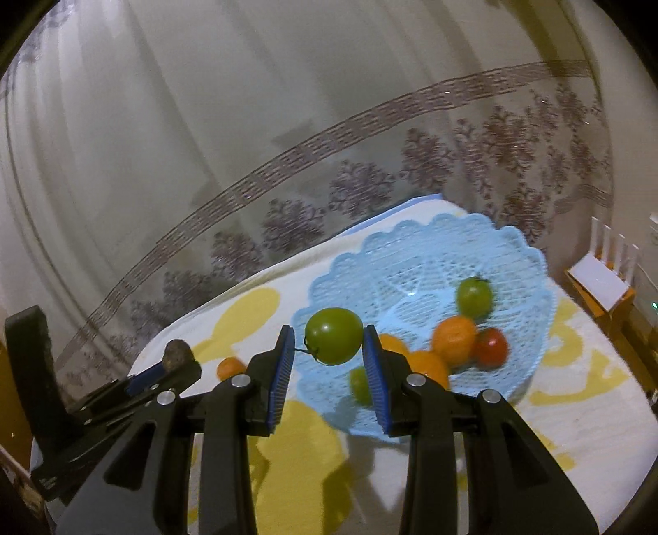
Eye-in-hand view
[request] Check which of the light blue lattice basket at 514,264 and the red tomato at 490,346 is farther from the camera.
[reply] light blue lattice basket
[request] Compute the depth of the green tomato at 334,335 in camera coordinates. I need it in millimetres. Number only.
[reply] 116
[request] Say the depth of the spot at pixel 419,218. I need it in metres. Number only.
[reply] 0.356
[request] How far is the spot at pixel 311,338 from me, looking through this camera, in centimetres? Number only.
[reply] 11.8
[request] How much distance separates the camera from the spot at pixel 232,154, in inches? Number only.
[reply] 16.5
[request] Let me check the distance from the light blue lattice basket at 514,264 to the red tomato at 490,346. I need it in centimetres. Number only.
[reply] 7.8
